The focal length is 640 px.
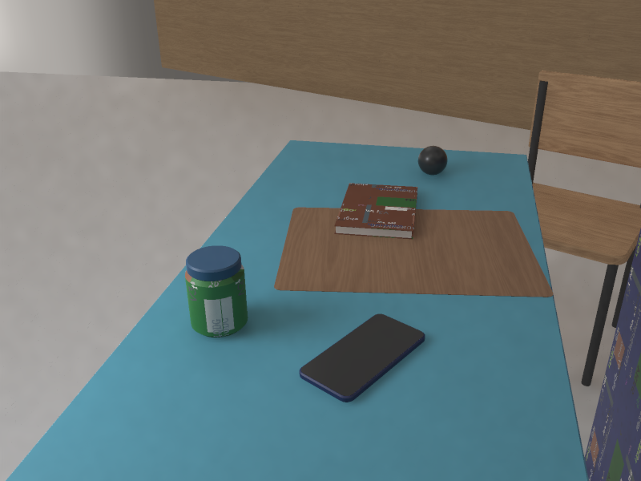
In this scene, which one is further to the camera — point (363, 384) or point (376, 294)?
point (376, 294)

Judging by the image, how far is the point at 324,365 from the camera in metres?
0.71

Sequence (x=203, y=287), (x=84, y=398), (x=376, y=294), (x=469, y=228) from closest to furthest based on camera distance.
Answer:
(x=84, y=398) → (x=203, y=287) → (x=376, y=294) → (x=469, y=228)

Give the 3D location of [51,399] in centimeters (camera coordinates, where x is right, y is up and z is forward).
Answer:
(-82.4, -48.7, 194.6)

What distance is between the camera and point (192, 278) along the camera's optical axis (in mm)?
744

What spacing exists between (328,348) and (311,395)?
0.07m

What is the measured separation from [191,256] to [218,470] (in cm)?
26.6

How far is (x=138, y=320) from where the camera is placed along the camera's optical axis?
232.4cm

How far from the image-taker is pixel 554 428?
63.2 cm

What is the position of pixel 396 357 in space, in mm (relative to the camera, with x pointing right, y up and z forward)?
(86, -133, 722)

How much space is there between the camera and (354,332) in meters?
0.77

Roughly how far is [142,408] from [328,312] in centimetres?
26.4

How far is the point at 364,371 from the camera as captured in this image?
0.70 m

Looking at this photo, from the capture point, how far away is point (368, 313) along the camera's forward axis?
81.6 centimetres

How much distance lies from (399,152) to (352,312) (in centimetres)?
62.7

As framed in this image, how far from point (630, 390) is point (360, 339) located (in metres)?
0.86

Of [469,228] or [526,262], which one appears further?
[469,228]

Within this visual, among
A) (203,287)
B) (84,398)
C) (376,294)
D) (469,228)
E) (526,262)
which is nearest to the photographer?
(84,398)

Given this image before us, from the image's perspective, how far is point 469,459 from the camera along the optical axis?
59.6cm

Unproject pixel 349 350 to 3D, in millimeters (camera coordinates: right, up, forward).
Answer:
(34, -127, 734)

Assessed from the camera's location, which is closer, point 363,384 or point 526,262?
point 363,384

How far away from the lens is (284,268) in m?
0.92

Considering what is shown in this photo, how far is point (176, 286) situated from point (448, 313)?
370mm
